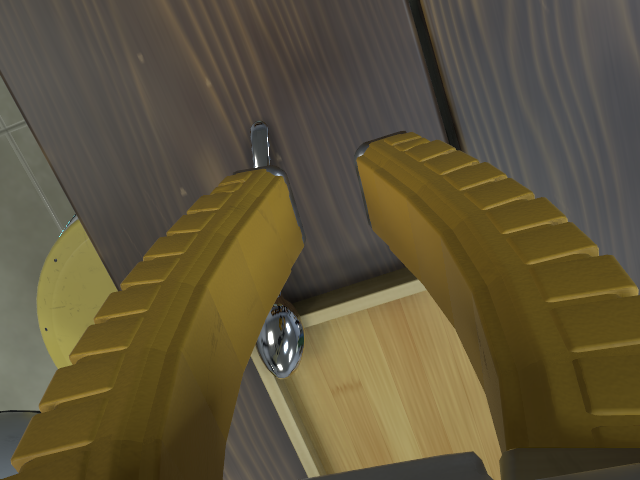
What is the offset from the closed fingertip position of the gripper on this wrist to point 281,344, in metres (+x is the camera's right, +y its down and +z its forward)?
(-0.023, 0.069, 0.120)

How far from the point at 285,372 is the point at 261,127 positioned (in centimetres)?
13.1

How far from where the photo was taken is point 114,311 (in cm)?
10.9

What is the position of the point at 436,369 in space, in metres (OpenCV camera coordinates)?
(0.069, 0.076, 0.319)

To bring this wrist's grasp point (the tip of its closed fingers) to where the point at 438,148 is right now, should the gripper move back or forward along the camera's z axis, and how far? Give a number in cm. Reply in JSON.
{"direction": "back", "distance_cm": 2.8}

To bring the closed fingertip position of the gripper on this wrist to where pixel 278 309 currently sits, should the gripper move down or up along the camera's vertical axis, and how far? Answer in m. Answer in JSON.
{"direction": "down", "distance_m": 0.050}

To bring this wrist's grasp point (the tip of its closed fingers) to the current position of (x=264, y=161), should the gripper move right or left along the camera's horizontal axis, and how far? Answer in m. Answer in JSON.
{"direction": "left", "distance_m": 0.031}

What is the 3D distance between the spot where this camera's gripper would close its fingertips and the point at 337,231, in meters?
0.131

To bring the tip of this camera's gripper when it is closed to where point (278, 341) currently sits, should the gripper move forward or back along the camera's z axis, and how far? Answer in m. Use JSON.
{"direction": "forward", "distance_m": 0.120}

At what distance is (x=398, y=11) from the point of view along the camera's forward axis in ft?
0.848

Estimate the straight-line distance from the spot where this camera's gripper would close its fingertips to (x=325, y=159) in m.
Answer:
0.120

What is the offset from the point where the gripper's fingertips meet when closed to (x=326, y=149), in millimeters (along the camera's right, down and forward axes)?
(1, -34, 115)

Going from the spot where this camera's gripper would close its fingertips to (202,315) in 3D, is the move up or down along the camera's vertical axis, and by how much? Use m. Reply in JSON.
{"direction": "down", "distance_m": 0.028}

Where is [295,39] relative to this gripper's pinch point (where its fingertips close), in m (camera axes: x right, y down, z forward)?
(-0.015, -0.085, 0.096)

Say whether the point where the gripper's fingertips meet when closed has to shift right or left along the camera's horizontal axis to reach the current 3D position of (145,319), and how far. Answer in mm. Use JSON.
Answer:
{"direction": "left", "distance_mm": 36}

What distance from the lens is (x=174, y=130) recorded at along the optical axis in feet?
0.922

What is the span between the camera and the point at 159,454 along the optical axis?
0.078 meters

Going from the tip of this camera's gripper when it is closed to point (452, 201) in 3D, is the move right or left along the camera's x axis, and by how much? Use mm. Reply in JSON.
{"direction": "right", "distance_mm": 25}
